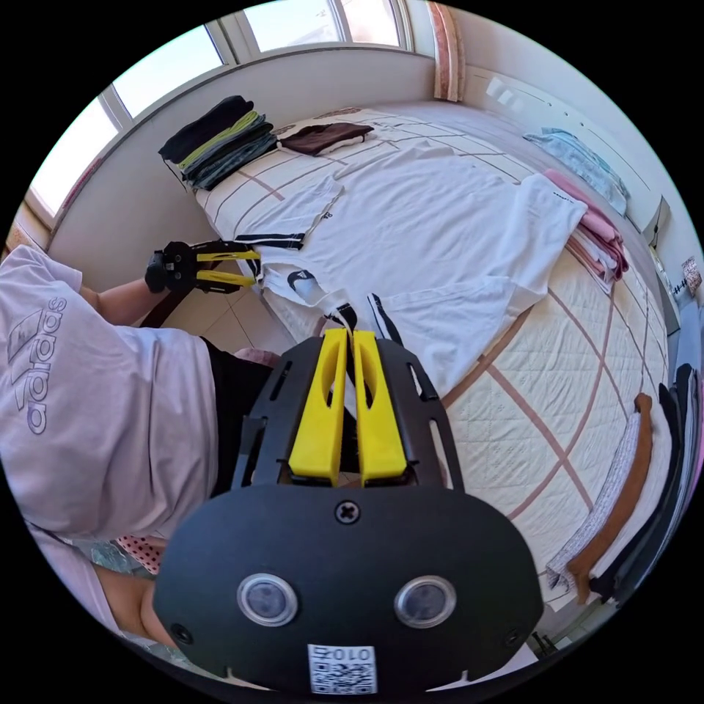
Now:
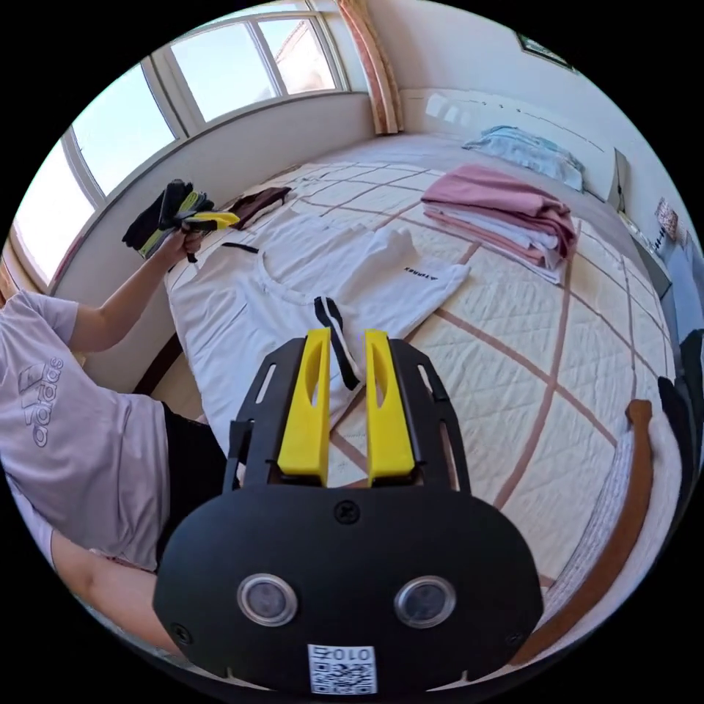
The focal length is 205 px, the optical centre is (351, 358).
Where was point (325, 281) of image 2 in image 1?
[456, 231]
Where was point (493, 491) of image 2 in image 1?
[576, 423]
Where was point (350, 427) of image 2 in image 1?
[502, 364]
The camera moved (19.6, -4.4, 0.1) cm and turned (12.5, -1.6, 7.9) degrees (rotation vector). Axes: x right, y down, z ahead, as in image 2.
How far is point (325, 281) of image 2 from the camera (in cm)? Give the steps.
In image 1: (456, 231)
Lens distortion: too large to triangulate
Depth ≈ 31.0 cm
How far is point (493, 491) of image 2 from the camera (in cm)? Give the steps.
In image 1: (576, 423)
Lens distortion: too large to triangulate
Depth ≈ 14.1 cm
